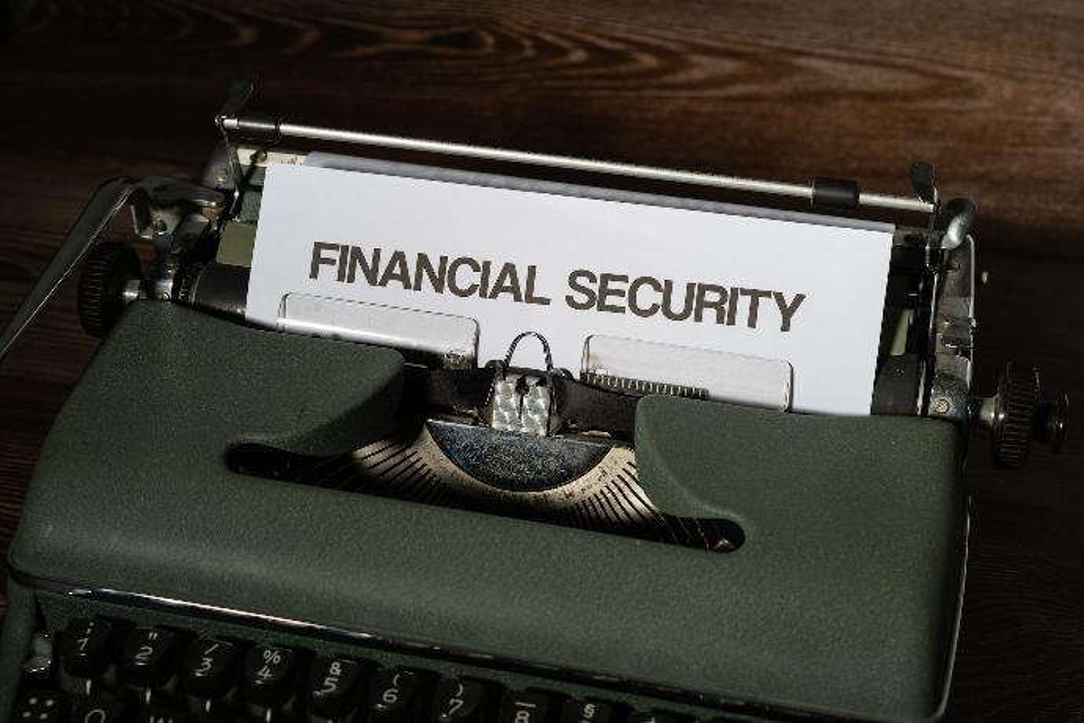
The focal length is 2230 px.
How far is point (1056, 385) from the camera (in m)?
0.858
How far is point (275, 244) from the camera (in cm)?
76.2
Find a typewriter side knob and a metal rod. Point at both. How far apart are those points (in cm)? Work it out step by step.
Typewriter side knob: pixel (1020, 417), depth: about 73.5 cm
Metal rod: pixel (582, 162), depth: about 76.1 cm
Difference across the image: about 16.8 cm
Depth difference = 76.1 - 73.5 = 2.6 cm
Distance = sqrt(difference across the image^2 + depth difference^2) = sqrt(16.8^2 + 2.6^2) = 17.0 cm
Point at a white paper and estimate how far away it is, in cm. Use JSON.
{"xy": [596, 250], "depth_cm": 74.8}
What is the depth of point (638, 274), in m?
0.747
